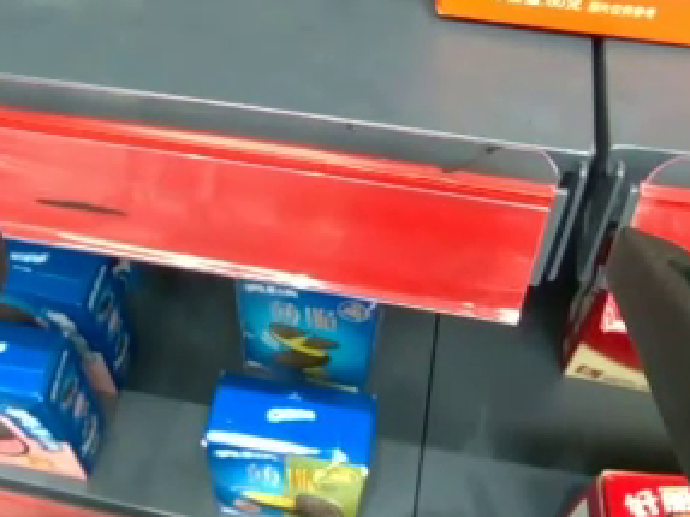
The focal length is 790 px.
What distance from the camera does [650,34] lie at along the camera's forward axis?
22.7 centimetres

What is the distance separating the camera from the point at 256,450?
0.47 metres

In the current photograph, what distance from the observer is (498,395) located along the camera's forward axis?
2.068 feet

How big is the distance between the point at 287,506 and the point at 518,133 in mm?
393

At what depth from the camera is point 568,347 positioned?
0.64 metres

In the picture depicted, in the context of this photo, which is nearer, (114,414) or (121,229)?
(121,229)

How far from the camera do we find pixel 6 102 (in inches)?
8.47

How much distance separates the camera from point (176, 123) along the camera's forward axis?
0.693 feet

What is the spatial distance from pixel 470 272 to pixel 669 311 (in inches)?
4.22

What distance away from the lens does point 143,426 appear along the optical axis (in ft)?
1.95

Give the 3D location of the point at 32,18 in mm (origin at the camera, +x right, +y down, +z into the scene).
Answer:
(-95, -73, 230)

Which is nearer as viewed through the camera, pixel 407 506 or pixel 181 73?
pixel 181 73

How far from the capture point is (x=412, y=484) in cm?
58.8

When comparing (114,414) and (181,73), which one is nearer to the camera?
(181,73)

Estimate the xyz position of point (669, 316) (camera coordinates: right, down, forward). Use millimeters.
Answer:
(43, 8, 111)

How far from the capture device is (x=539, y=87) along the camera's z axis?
0.715 ft

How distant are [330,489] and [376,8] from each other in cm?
34.3

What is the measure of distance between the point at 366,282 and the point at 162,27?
0.10 m

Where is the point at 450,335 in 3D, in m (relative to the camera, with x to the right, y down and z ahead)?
(0.083, 0.063, 0.656)

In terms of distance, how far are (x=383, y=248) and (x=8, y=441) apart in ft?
1.38

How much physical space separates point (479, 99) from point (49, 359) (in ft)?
1.21
